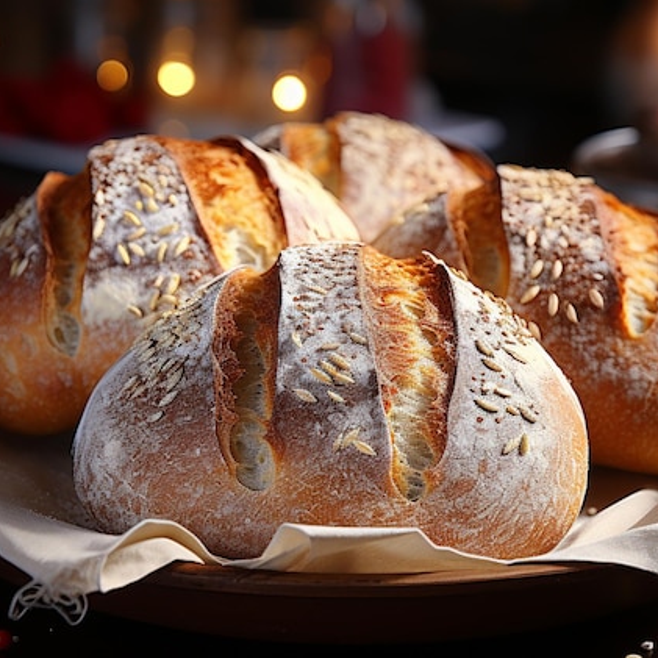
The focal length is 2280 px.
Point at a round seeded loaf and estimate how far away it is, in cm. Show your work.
Position in the image: (339, 411)
Edge pixels: (86, 407), (583, 421)
Span in pixels = sqrt((583 - 86)**2 + (421 - 407)**2) = 497 px
Physical span ~ 14.5 cm
Distance from the camera = focal length * physical span / span in pixels = 2280 * 14.5 / 497 = 66.5 cm
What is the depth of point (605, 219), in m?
0.74
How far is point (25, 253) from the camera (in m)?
0.73
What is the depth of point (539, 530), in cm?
66.4
